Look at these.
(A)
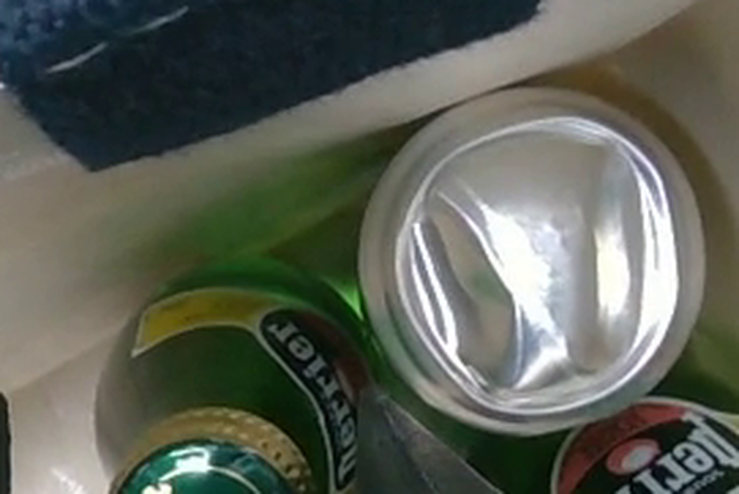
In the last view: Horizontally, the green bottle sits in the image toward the left.
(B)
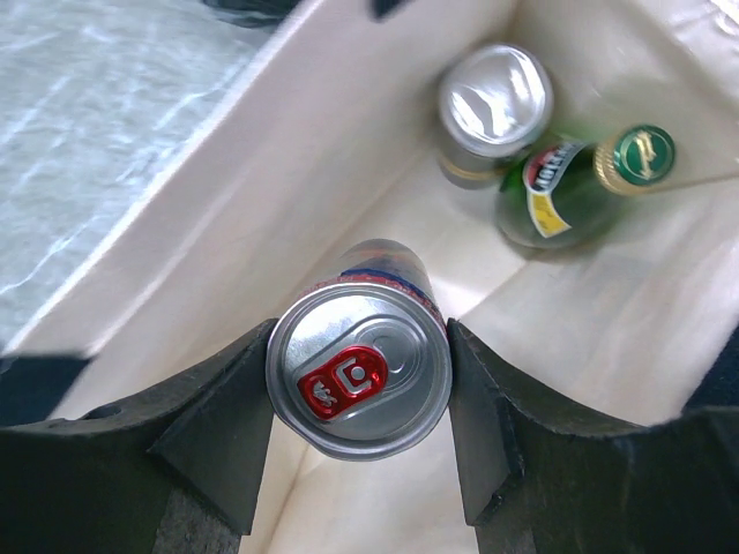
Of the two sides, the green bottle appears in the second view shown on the right.
